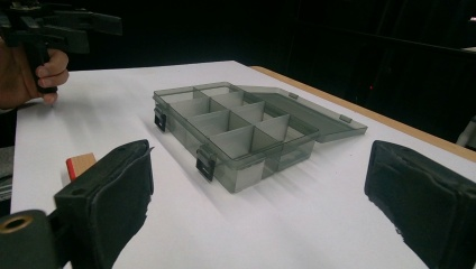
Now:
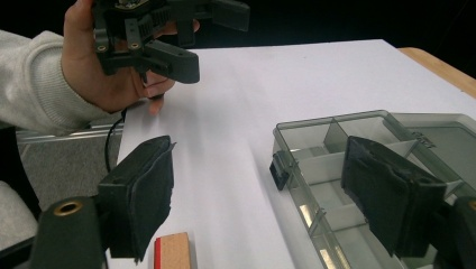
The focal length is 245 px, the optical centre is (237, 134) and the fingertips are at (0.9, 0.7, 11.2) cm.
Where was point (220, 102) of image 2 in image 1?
[111, 98]
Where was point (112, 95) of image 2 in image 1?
[3, 91]
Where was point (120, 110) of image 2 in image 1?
[12, 108]
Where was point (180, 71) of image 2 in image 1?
[74, 42]
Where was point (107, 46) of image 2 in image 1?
[10, 25]
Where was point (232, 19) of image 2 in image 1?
[110, 28]
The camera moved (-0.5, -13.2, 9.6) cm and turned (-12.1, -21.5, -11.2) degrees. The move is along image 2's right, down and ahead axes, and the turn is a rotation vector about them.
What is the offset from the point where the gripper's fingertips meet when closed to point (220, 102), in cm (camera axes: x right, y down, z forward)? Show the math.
Same point in image 1: (111, 98)
Lens distortion: small
Corrected for the turn = (111, 98) rotated by (12.1, 21.5, 11.2) degrees = (222, 35)
Disparity in y = 35 - 102 = -67 px
Pixels from centre = 35 - 134 = -99 px
Depth = (focal length × move down - pixels from centre × move ahead) / disparity = (245 × (-13.2) - (-99) × 9.6) / (-67) = (-3234 - (-950.4)) / (-67) = -2283.6 / (-67) = 34.1 cm
Right of the camera = (x - centre x) × depth / focal length = (220 - 237) × 34.1 / 245 = -2.4 cm
Down from the camera = (y - centre y) × depth / focal length = (102 - 134) × 34.1 / 245 = -4.5 cm
From the fingertips = (right, down, depth) - fingertips = (-2.4, -4.5, 34.1) - (0.9, 0.7, 11.2) = (-3.3, -5.2, 22.9) cm
Is that point where the fingertips would close? no
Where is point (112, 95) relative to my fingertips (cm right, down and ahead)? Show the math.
Same point in image 1: (3, 91)
Lens distortion: small
Corrected for the turn = (3, 91) rotated by (12.1, 21.5, 11.2) degrees = (142, 20)
Disparity in y = 20 - 95 = -75 px
Pixels from centre = 20 - 134 = -114 px
Depth = (focal length × move down - pixels from centre × move ahead) / disparity = (245 × (-13.2) - (-114) × 9.6) / (-75) = (-3234 - (-1094.4)) / (-75) = -2139.6 / (-75) = 28.5 cm
Right of the camera = (x - centre x) × depth / focal length = (112 - 237) × 28.5 / 245 = -14.5 cm
Down from the camera = (y - centre y) × depth / focal length = (95 - 134) × 28.5 / 245 = -4.5 cm
From the fingertips = (right, down, depth) - fingertips = (-14.5, -4.5, 28.5) - (0.9, 0.7, 11.2) = (-15.4, -5.2, 17.3) cm
Is that point where the fingertips would close? no
